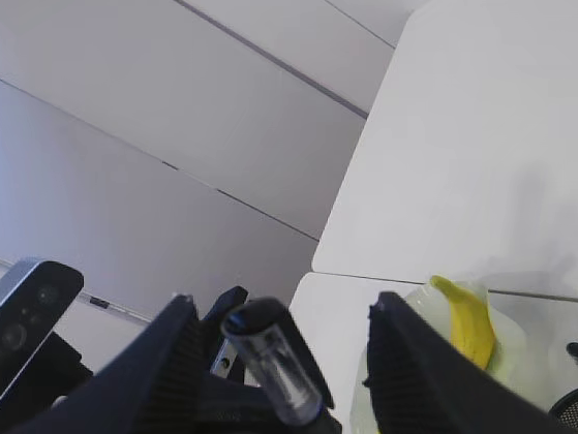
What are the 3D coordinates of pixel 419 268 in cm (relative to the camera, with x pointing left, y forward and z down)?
(-17.5, 68.6, 6.8)

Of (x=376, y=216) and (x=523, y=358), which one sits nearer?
(x=523, y=358)

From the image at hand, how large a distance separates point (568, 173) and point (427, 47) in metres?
0.519

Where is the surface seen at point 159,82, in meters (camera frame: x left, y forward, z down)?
(0.359, 1.402, -0.375)

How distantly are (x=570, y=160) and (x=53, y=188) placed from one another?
46.65 inches

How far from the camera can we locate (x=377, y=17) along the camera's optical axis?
119.1 centimetres

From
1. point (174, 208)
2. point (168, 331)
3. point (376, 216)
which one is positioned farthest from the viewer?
point (174, 208)

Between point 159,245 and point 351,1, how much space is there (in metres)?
0.804

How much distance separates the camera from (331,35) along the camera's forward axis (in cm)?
131.6

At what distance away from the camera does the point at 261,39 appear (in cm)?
144.8

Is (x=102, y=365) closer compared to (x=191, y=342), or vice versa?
(x=191, y=342)

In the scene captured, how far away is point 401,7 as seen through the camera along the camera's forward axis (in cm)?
113.0

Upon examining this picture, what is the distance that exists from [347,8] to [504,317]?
94.5 cm

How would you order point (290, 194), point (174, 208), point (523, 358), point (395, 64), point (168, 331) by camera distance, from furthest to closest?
point (290, 194) → point (174, 208) → point (395, 64) → point (523, 358) → point (168, 331)

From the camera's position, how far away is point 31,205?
1287 millimetres

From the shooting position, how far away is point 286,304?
1548 mm

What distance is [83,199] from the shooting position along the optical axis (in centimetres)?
133.7

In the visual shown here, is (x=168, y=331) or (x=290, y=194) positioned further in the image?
(x=290, y=194)

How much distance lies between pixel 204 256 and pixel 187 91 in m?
0.475

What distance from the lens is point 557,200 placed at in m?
0.535

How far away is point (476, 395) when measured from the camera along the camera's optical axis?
0.077m

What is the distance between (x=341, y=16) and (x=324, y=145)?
0.455 meters

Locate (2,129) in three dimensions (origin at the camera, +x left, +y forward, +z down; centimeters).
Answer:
(71.5, 126.7, -21.9)
